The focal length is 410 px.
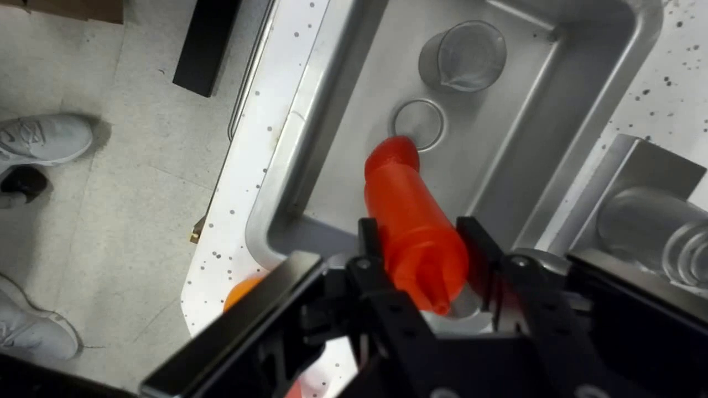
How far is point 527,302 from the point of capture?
3.92 inches

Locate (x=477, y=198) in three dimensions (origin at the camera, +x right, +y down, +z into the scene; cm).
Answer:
(10.1, 0.0, 32.8)

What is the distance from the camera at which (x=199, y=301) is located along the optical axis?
0.287 meters

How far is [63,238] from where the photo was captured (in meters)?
0.869

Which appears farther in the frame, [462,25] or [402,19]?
[402,19]

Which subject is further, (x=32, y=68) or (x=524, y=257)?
(x=32, y=68)

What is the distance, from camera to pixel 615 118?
251 mm

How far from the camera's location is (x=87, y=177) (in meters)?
0.832

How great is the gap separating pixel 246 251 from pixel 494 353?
21.2 cm

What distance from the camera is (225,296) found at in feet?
0.939

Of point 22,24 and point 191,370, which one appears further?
point 22,24

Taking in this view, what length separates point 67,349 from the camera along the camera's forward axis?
36.52 inches

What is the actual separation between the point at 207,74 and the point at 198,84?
2.6 cm

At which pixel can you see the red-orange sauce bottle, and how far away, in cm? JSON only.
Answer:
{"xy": [409, 209], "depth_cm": 16.2}

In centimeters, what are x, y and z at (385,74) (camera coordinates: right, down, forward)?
(2.4, -9.4, 30.8)

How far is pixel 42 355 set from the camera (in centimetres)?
94.0

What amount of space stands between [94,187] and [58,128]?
151 mm

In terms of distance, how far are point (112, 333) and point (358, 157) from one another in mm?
896
